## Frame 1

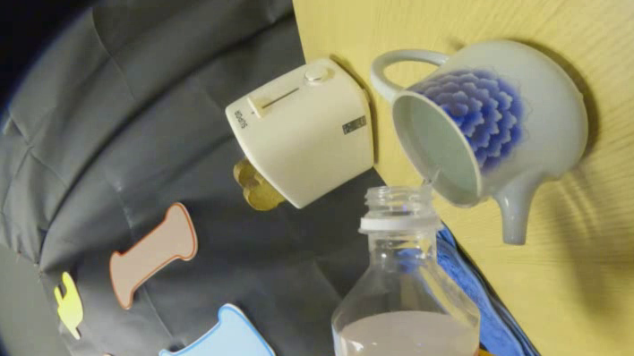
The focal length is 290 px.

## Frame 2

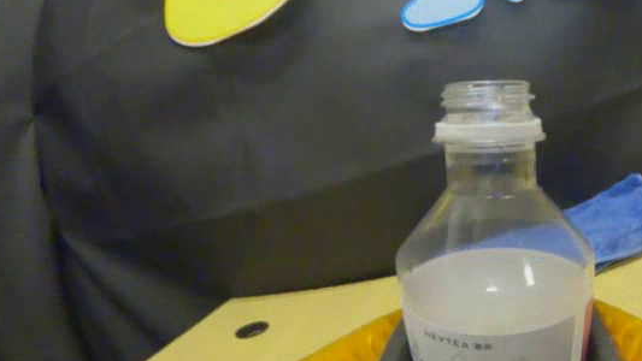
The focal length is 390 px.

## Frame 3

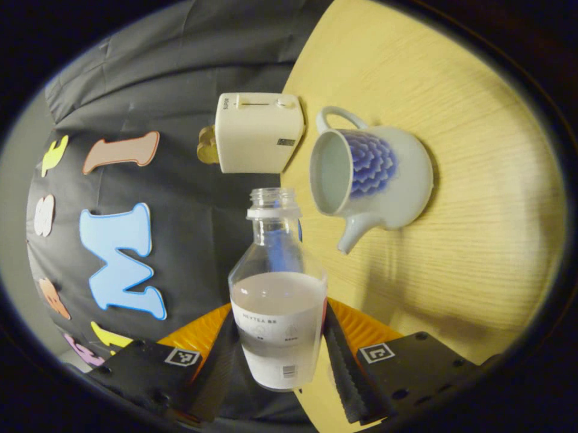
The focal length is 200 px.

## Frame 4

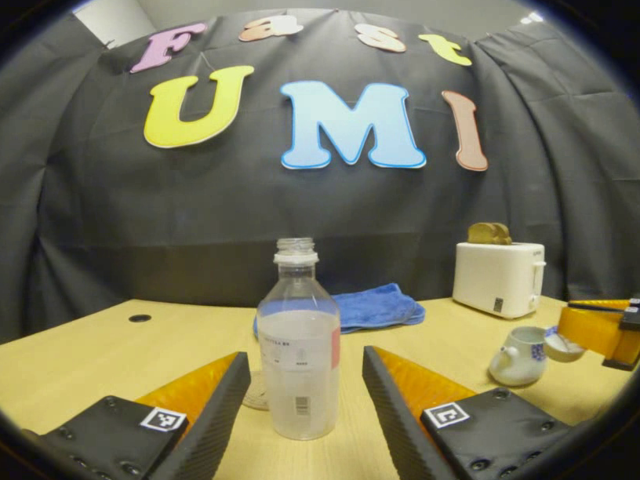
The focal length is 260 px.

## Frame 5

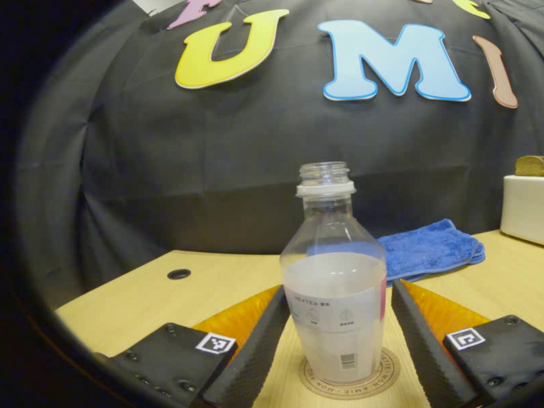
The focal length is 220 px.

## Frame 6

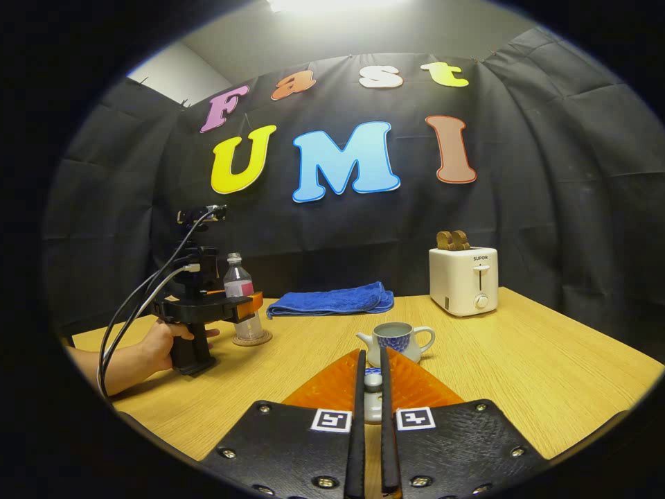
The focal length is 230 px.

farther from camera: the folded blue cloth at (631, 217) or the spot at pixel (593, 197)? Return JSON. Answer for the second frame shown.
{"value": "spot at pixel (593, 197)"}
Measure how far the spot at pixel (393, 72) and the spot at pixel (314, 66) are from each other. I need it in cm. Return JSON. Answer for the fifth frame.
{"value_cm": 19.4}
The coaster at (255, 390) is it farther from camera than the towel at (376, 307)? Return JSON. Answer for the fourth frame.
{"value": false}
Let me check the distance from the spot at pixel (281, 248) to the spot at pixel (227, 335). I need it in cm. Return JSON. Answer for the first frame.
{"value_cm": 23.9}
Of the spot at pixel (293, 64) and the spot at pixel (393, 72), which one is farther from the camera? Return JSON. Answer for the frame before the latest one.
{"value": "spot at pixel (293, 64)"}
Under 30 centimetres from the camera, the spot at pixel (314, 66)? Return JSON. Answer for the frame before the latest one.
{"value": false}
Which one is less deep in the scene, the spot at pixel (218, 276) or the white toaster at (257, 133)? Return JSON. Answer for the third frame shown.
{"value": "white toaster at (257, 133)"}
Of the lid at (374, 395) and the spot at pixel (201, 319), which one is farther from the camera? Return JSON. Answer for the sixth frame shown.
{"value": "spot at pixel (201, 319)"}
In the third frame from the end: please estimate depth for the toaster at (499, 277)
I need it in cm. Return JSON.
{"value_cm": 42.9}
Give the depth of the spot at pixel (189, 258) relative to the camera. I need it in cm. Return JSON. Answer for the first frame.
{"value_cm": 54.6}
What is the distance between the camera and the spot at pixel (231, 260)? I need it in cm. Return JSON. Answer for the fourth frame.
{"value_cm": 61.0}
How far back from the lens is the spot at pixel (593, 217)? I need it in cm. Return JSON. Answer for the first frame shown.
{"value_cm": 11.5}
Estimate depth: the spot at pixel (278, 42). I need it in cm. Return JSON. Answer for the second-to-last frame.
{"value_cm": 43.2}
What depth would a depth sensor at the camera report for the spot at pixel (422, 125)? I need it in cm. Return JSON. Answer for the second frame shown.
{"value_cm": 53.7}
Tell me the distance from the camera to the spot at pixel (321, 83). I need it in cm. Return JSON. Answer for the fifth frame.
{"value_cm": 42.1}
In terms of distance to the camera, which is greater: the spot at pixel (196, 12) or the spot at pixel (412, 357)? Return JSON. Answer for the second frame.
{"value": "spot at pixel (196, 12)"}
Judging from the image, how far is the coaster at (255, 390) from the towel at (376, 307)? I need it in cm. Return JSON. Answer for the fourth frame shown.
{"value_cm": 34.4}
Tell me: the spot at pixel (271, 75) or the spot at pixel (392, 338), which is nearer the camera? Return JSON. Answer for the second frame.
{"value": "spot at pixel (392, 338)"}
